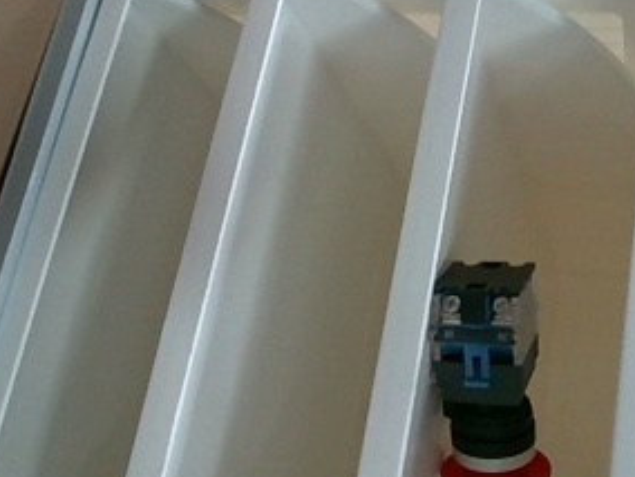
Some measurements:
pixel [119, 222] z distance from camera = 33.5 centimetres.
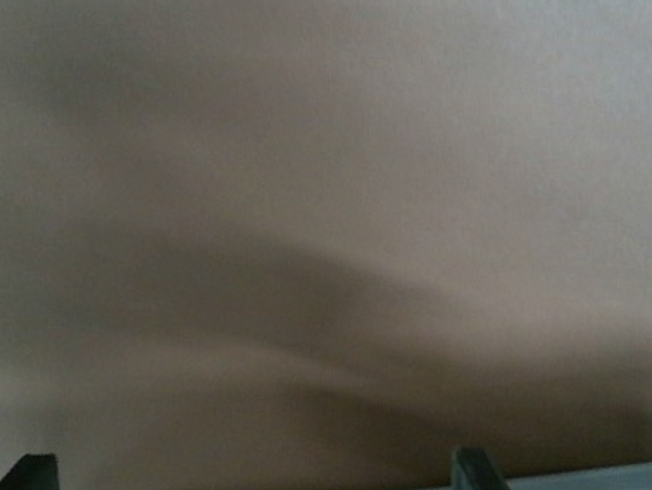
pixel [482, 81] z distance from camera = 17.6 centimetres.
